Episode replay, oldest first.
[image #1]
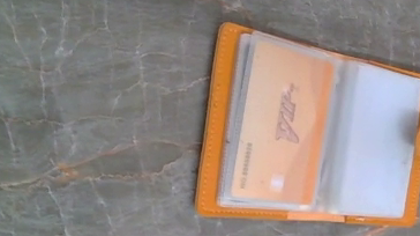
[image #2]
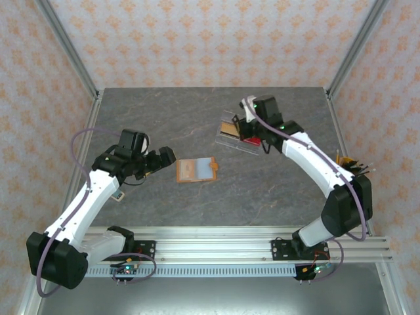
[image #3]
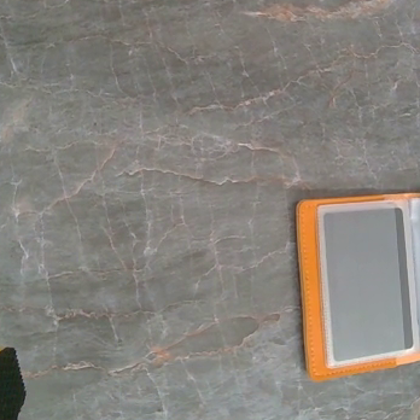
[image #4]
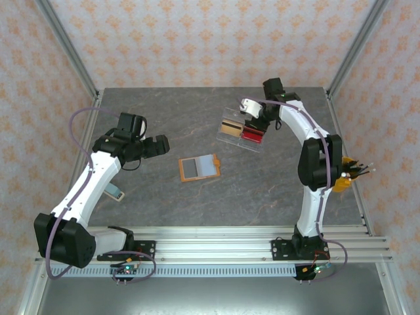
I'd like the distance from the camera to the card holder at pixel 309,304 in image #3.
around 27.2 cm
